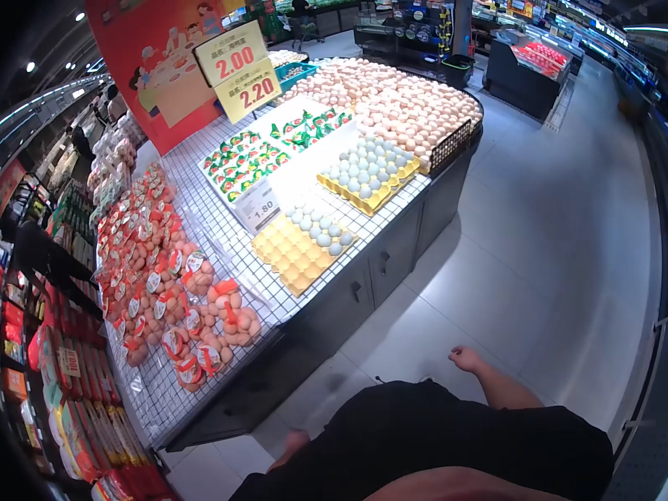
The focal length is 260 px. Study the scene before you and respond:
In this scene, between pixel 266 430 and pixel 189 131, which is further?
pixel 189 131

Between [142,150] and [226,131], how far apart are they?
3.974 feet

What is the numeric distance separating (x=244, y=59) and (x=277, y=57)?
65.56 inches

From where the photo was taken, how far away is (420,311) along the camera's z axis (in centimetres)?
159.0

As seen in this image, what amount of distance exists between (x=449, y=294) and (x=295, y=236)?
124.4 cm

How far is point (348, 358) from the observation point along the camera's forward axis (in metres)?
1.520

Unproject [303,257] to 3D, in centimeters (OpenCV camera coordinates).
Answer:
(-9.9, 2.3, 83.7)

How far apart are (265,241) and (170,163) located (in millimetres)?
1262

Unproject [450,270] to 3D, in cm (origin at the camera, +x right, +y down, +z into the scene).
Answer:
(83.2, 14.2, 170.5)

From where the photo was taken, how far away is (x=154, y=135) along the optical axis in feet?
4.574

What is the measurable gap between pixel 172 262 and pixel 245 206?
16.44 inches

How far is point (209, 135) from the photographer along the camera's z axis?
61.31 inches

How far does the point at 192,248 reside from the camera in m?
0.932

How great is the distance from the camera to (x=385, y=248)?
1.038 metres

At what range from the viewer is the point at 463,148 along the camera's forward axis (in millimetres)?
1107

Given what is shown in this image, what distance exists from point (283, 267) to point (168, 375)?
0.634 meters

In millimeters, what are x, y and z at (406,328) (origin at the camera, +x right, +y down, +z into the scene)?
(462, 504, 1559)

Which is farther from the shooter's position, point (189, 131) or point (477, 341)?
point (189, 131)

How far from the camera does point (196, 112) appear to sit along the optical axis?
1581 mm

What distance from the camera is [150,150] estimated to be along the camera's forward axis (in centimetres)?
184.8
